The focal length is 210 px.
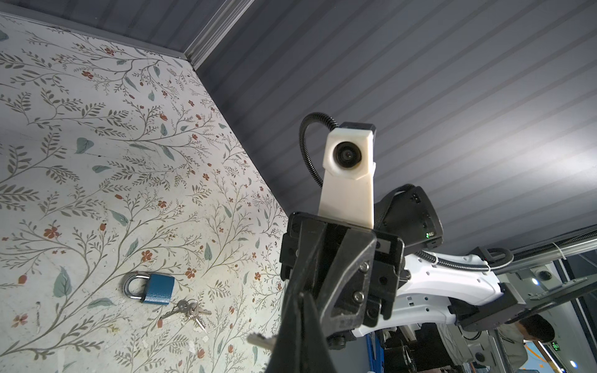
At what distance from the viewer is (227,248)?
1.487 ft

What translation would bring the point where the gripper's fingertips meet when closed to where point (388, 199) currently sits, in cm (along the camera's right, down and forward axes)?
(10.8, -3.7, 15.3)

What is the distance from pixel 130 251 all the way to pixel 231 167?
1.025ft

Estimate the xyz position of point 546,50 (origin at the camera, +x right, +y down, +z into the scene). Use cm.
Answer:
(55.2, -28.4, 46.5)

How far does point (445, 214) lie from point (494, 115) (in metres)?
0.274

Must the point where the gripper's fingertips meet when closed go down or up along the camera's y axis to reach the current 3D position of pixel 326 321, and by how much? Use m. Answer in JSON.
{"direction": "down", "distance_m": 0.018}

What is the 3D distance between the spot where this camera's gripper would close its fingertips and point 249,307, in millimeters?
399

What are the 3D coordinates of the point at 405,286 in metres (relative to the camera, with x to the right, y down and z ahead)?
(0.149, 0.130, 0.291)

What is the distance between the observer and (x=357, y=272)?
6.09 inches

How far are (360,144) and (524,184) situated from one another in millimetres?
684

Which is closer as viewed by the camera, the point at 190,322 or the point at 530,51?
the point at 190,322

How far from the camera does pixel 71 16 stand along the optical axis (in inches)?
15.95

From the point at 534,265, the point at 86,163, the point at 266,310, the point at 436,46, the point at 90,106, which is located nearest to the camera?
the point at 86,163

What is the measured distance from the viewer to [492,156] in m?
0.555

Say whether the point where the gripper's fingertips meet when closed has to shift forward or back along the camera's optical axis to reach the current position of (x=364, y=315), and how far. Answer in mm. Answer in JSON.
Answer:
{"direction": "forward", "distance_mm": 68}

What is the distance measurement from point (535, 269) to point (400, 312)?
51.2 centimetres

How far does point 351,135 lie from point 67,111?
1.417 feet

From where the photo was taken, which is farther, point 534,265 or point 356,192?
point 534,265

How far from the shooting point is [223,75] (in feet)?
2.235

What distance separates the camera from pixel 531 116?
507mm

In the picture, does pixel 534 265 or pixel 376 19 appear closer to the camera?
pixel 376 19

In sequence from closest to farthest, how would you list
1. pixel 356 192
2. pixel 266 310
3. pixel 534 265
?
pixel 356 192 → pixel 266 310 → pixel 534 265

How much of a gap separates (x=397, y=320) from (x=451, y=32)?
61.9 centimetres

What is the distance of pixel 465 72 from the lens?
20.26 inches

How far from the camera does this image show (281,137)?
0.694 metres

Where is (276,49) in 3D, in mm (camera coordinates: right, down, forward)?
(-65, -378, 616)

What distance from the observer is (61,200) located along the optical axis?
271 mm
